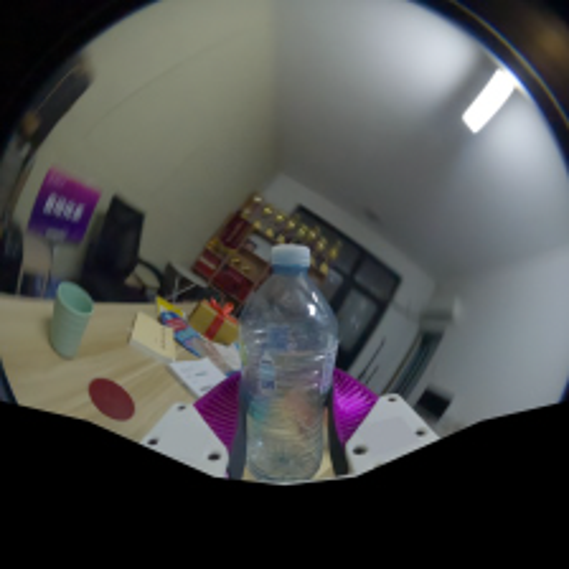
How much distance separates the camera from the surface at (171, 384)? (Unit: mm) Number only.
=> 431
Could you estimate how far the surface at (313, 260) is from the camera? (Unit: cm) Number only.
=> 347.3
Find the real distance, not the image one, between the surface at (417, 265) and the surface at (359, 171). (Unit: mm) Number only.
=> 2255
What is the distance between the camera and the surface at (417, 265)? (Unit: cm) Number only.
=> 373.0
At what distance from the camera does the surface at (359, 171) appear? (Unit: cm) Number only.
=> 257.7
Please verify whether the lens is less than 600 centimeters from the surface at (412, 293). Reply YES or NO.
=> YES
